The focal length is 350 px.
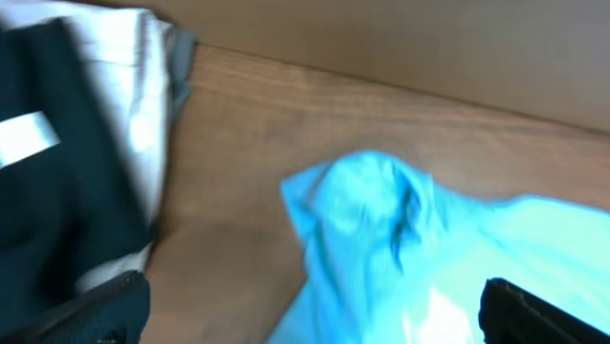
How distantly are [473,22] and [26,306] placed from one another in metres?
0.33

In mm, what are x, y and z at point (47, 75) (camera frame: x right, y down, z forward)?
(-181, -68, 250)

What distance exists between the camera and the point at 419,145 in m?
0.32

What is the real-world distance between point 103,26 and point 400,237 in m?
0.29

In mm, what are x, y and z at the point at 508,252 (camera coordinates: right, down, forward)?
(175, 69, 293)

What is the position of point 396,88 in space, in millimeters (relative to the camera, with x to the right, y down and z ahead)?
(89, -80, 333)

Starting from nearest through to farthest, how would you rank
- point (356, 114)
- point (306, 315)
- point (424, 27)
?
point (424, 27) → point (306, 315) → point (356, 114)

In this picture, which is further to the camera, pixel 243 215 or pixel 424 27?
pixel 243 215

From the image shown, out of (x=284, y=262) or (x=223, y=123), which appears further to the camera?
(x=223, y=123)

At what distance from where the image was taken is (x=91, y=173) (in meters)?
0.24

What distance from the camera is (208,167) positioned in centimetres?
33.0

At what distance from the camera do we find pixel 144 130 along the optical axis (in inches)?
11.22

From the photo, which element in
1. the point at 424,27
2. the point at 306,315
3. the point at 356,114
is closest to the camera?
the point at 424,27

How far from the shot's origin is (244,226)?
31.5cm

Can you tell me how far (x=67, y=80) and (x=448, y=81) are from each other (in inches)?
11.64

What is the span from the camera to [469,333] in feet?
0.92

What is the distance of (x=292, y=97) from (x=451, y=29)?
15.9 cm

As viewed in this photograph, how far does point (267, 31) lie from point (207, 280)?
21.9 cm

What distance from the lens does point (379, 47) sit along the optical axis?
270mm

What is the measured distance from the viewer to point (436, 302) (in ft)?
0.94

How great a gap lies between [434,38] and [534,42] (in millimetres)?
62

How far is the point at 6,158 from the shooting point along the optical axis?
0.23 m

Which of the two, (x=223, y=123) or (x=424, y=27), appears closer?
(x=424, y=27)
